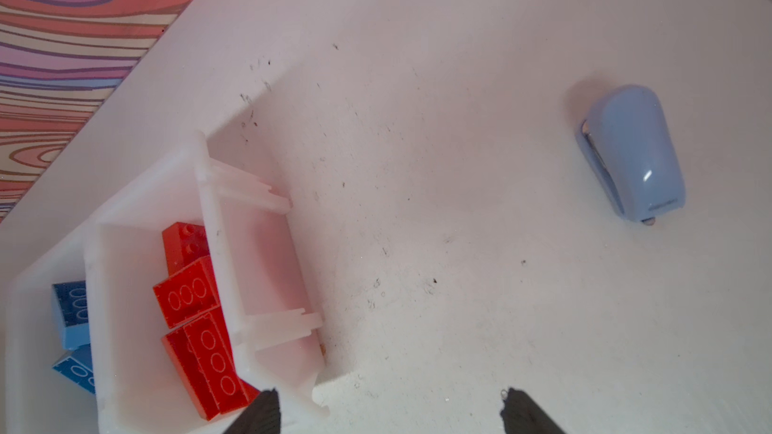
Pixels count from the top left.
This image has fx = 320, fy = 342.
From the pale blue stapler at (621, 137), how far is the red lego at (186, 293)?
10.7in or so.
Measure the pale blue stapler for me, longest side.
It's 2.3in long.
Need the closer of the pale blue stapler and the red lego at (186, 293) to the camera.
Going with the pale blue stapler.
